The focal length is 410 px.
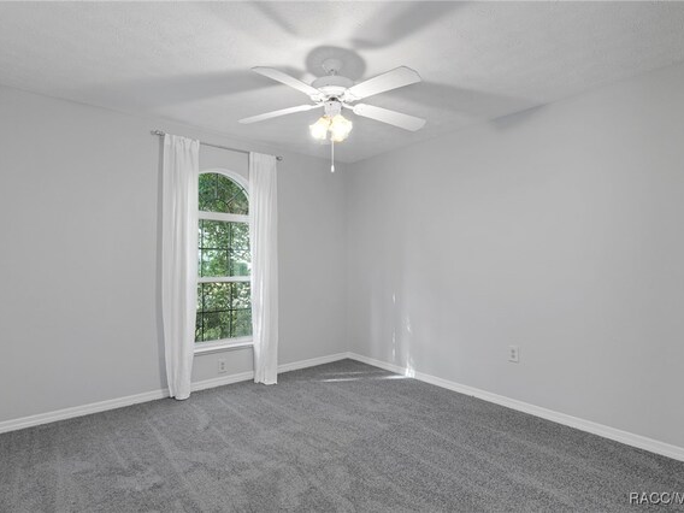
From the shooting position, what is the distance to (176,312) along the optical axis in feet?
12.0

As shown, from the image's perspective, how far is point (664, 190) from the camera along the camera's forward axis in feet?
8.93

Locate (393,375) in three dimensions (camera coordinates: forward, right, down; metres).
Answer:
(4.43, 0.55, 1.27)

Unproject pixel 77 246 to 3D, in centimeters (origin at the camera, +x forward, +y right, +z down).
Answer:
(323, -211, -8)

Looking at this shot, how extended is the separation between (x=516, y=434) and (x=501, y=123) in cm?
254

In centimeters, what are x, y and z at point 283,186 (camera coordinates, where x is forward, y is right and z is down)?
(458, -66, -79)

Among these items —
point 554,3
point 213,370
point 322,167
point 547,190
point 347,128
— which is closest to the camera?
point 554,3

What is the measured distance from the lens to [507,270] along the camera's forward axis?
3.60 metres

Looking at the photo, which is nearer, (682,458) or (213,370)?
(682,458)

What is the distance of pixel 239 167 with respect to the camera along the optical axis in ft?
13.9

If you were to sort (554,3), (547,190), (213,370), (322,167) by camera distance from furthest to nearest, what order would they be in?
(322,167) → (213,370) → (547,190) → (554,3)

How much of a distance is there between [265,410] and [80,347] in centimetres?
156

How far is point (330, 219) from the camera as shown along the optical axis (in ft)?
16.5

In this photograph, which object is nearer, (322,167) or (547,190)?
(547,190)

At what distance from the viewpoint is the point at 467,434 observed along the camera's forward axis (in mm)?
2981

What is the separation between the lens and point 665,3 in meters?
2.07

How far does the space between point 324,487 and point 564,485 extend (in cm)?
133

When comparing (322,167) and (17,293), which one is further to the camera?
(322,167)

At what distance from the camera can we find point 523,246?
11.5 feet

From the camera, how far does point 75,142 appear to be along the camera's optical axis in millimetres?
3231

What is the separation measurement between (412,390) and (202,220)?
8.66 ft

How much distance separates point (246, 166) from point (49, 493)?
10.2 ft

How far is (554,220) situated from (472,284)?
0.91 meters
